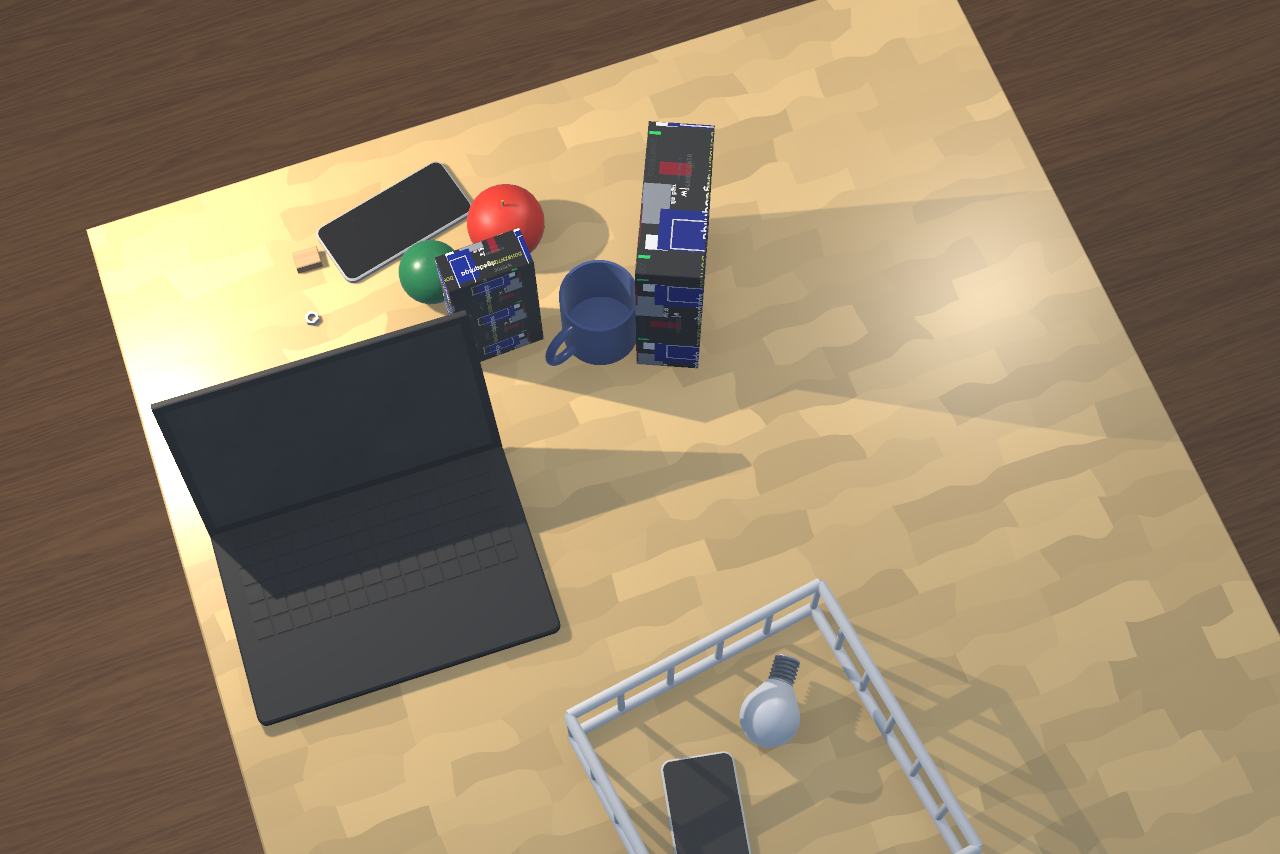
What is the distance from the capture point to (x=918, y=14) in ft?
6.844

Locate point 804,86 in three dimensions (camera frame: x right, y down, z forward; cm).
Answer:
(18.1, -37.4, 205.2)

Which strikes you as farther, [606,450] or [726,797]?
[606,450]

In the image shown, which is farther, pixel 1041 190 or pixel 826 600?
pixel 1041 190

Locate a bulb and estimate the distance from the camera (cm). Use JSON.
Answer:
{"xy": [773, 706], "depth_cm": 173.7}

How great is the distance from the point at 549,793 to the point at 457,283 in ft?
1.609

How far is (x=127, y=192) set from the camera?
2.919 metres

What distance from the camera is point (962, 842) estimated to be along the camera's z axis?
1.746 m

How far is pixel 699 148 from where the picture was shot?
178.4cm

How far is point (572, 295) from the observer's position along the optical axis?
1.920 m

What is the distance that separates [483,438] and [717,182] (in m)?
0.391

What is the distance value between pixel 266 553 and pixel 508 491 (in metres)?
0.246

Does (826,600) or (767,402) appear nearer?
(826,600)

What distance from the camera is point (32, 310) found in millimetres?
2844

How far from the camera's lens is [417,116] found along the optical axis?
2.967m

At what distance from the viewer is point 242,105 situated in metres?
2.976

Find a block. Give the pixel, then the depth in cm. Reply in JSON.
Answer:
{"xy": [307, 259], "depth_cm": 196.2}

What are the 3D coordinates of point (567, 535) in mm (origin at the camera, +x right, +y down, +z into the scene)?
(-72, 108, 1860)

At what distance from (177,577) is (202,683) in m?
0.163
